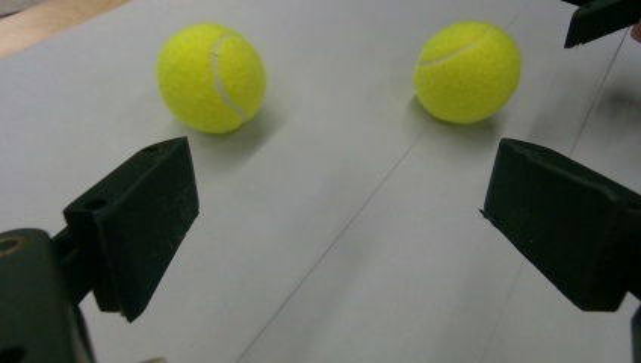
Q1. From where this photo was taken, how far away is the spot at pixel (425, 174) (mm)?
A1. 218 mm, roughly.

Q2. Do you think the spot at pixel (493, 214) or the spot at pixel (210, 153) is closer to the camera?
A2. the spot at pixel (493, 214)

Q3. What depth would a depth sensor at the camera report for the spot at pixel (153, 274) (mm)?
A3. Around 76 mm.

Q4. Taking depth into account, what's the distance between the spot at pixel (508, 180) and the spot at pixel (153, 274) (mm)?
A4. Around 92 mm, point to point.

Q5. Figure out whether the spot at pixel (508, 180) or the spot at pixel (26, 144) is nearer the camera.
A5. The spot at pixel (508, 180), it seems.

